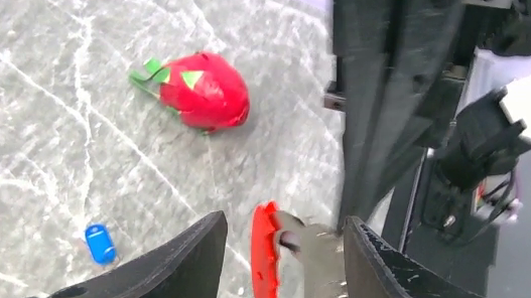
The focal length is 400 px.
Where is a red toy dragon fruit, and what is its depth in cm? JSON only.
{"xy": [207, 93], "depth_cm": 45.4}
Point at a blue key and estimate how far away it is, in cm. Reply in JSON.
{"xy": [97, 237], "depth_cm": 42.4}
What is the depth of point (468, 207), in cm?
55.2
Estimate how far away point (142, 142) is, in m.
0.50
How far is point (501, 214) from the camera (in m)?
0.56
